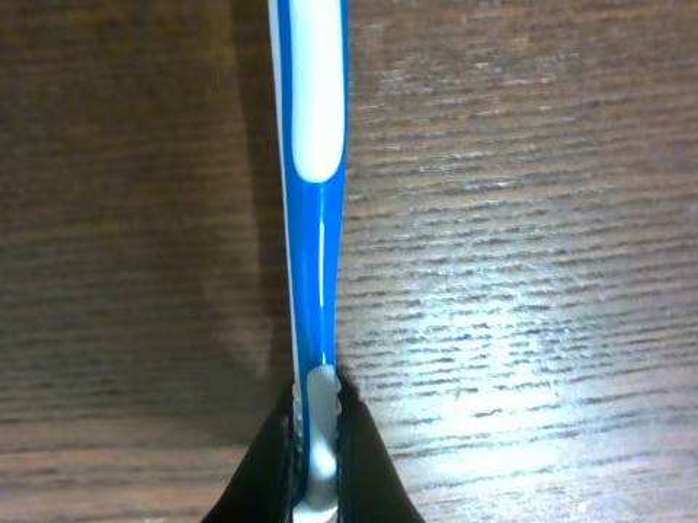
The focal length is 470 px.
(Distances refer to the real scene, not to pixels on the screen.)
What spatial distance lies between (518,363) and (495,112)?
0.050 metres

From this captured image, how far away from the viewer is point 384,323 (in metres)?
0.090

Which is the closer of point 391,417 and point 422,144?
point 422,144

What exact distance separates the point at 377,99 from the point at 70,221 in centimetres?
5.4

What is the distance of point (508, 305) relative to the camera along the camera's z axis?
0.093 meters

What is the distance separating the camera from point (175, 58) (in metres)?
0.067

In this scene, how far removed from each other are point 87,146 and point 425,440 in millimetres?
87

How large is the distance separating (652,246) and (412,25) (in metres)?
0.061

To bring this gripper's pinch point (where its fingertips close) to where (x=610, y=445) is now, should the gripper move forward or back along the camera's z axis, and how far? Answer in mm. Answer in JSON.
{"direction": "forward", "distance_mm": 18}

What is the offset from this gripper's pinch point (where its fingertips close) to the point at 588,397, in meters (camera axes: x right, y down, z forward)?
(0.061, -0.006, 0.011)

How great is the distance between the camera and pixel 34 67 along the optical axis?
0.064 meters

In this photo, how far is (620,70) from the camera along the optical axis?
8.0 cm

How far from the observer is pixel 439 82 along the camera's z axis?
0.076 m

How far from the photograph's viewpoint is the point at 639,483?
119 millimetres

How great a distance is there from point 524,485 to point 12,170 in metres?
0.123

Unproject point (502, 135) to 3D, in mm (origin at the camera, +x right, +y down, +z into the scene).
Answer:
(25, -21, 80)

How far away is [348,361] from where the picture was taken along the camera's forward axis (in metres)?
0.092

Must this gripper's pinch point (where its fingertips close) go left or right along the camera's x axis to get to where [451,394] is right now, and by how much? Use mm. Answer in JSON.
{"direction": "right", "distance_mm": 31}

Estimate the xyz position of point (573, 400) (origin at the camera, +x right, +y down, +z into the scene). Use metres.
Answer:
(0.047, 0.029, 0.105)

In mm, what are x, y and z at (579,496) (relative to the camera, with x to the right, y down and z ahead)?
(54, 56, 118)

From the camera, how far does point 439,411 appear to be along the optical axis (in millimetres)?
101

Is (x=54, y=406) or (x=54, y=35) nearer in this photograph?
(x=54, y=35)

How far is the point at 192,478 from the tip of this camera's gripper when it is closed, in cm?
2.6

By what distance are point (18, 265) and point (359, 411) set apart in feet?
0.214

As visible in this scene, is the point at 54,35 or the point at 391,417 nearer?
the point at 54,35
